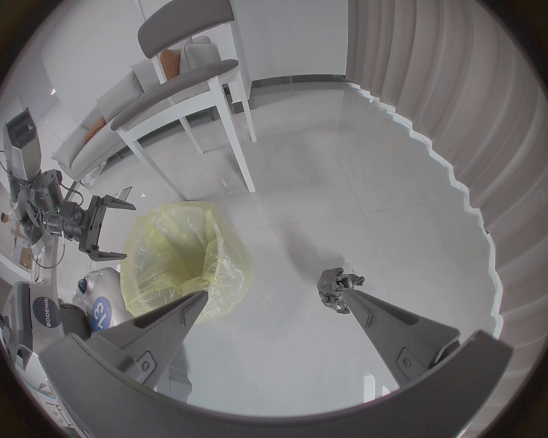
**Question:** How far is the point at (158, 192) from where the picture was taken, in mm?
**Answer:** 708

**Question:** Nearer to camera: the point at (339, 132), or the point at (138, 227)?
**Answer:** point at (138, 227)

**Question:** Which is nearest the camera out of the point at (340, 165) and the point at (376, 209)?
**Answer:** point at (376, 209)

